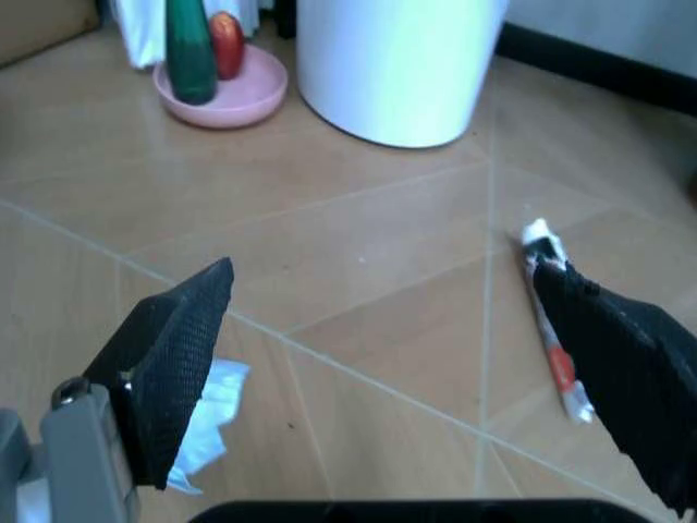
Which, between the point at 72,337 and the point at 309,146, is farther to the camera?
the point at 309,146

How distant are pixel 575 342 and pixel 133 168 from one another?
0.528 m

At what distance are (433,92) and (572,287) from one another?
0.483 m

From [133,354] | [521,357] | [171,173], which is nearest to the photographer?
[133,354]

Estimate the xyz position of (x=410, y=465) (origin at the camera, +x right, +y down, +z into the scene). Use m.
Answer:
(0.055, 0.129, 0.302)

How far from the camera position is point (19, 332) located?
0.323 metres

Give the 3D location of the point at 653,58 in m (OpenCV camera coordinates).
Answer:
(0.720, -0.365, 0.813)

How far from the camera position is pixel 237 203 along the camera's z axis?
45.9 cm

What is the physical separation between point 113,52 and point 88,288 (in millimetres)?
458

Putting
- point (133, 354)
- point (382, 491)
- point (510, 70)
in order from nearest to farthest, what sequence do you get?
point (133, 354), point (382, 491), point (510, 70)

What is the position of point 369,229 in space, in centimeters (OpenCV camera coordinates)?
(3.1, -3.6, 46.2)

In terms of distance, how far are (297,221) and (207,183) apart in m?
0.134

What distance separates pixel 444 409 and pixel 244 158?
1.233 ft

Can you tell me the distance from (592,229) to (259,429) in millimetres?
523

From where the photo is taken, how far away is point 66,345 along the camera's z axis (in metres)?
0.322

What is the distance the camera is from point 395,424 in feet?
1.052

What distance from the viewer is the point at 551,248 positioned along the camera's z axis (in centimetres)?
43.0

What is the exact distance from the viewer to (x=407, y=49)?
493 millimetres

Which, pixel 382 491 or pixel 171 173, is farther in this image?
pixel 171 173

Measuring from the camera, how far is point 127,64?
2.065ft

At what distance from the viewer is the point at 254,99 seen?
59.4 centimetres

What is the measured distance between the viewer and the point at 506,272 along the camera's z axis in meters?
0.449
